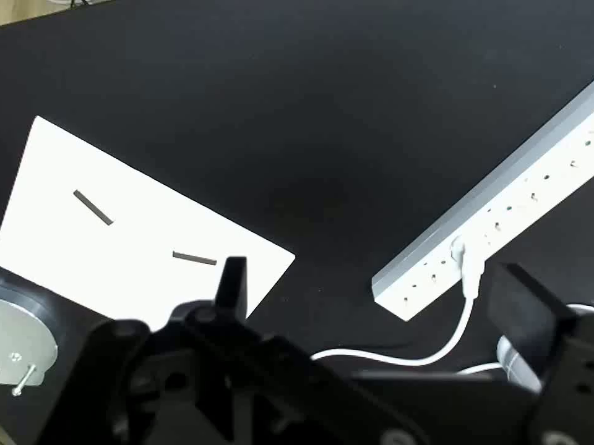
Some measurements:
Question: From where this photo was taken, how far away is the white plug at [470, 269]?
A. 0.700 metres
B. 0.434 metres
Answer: B

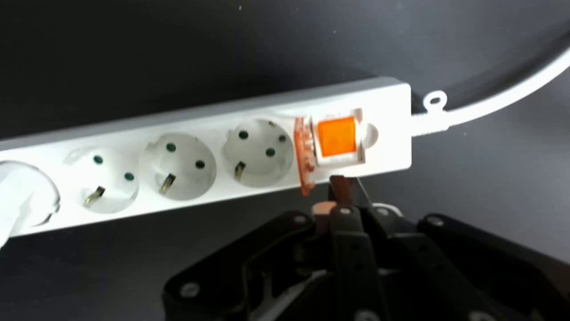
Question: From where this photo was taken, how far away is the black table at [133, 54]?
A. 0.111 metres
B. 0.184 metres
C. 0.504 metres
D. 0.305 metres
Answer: B

